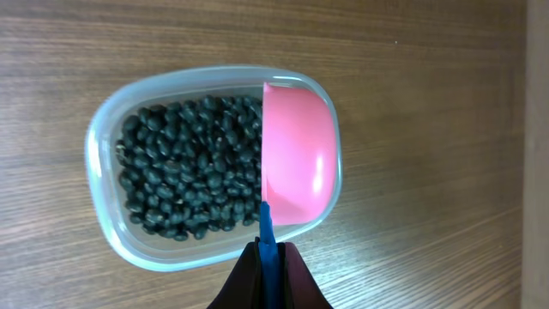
Given the surface at (71, 178) and the surface at (264, 284), the farther one from the lens is the surface at (71, 178).
Given the surface at (185, 289) and the surface at (485, 165), the farther one from the lens is the surface at (485, 165).
Given the surface at (353, 39) and the surface at (419, 166), the farther one from the lens is the surface at (419, 166).
The camera is separated from the surface at (68, 33) by 20 cm.
